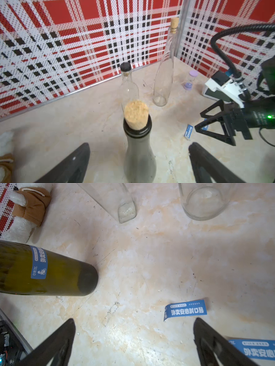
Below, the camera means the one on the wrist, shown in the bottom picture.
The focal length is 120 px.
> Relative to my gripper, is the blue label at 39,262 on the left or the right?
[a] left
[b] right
[a]
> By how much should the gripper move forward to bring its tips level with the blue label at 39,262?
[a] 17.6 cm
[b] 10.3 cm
[b]
